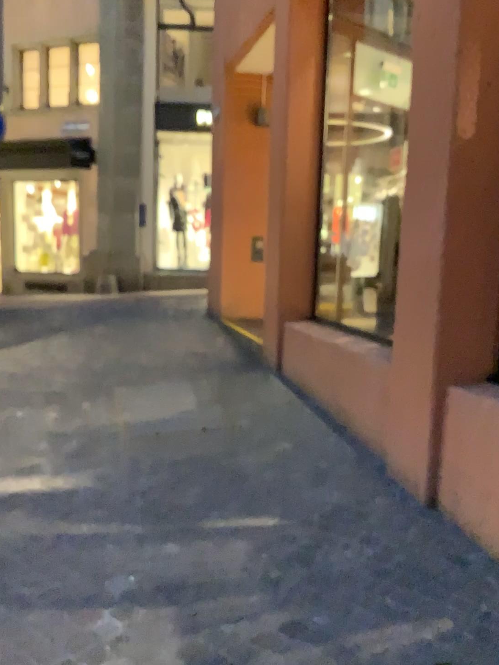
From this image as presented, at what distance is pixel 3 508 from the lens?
11.2 feet

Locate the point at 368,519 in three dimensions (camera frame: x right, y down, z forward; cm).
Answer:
(52, 82, 323)

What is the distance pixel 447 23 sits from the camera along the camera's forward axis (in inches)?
131

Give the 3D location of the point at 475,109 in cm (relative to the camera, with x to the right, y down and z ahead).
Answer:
(97, -96, 324)

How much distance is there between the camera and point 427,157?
3455mm

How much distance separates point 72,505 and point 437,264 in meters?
2.01

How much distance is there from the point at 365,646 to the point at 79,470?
206 cm

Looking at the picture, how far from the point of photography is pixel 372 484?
3659 millimetres

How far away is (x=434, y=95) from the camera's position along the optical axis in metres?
3.39

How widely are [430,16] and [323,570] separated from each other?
2.47 meters

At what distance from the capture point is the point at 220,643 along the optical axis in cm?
228

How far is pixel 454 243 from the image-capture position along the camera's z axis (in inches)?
130

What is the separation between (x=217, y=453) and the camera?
13.4ft

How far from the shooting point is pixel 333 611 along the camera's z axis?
97.1 inches

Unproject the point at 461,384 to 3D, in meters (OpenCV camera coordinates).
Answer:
(0.94, 0.23, 3.31)

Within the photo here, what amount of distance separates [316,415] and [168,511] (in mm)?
1641
